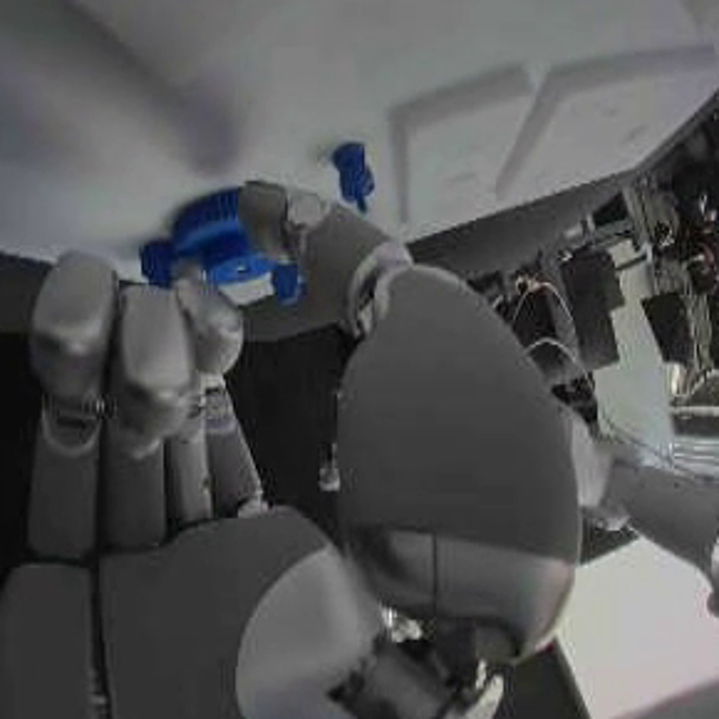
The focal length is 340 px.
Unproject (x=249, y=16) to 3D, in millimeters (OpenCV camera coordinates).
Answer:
(-19, -56, 51)

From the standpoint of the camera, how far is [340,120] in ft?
0.34

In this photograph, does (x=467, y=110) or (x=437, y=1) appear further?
(x=467, y=110)

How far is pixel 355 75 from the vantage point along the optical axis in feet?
0.28

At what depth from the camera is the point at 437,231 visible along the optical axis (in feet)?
0.88

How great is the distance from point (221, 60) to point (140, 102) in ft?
0.08

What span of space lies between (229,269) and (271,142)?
0.05m

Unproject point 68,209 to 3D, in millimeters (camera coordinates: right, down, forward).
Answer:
(-104, -43, 84)

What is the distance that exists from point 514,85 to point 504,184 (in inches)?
3.63

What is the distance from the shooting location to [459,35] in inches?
3.07

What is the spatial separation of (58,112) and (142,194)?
4.9 centimetres

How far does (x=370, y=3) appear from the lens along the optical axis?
0.06 metres

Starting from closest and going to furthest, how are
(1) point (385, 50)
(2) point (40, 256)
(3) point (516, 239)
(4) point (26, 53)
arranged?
(4) point (26, 53)
(1) point (385, 50)
(2) point (40, 256)
(3) point (516, 239)

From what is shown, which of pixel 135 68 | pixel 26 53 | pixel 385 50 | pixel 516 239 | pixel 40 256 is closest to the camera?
pixel 26 53

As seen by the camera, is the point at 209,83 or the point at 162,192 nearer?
the point at 209,83

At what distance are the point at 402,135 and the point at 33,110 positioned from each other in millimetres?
118

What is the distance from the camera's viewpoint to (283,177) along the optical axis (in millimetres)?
125

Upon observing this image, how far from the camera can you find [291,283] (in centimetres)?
20.8

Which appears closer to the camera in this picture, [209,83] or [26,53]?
[26,53]

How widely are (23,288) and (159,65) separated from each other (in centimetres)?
16.6

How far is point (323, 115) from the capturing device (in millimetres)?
98

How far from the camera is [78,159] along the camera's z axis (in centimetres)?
6.7

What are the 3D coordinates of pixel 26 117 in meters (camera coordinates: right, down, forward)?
(-0.079, -0.048, 0.044)
